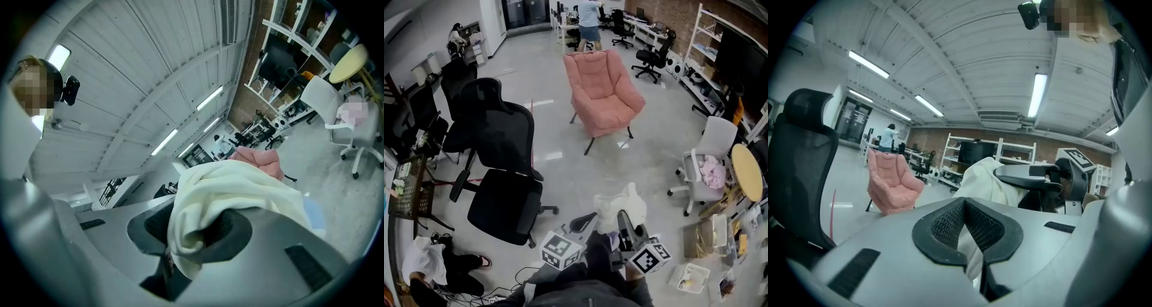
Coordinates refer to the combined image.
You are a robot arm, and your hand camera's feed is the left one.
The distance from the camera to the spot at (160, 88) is 164.3 cm.
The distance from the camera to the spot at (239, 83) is 310.0 cm.
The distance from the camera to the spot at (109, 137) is 171.3 cm.
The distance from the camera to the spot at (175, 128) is 354.9 cm.
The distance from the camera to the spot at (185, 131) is 442.4 cm.
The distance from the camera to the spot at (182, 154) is 535.3 cm.
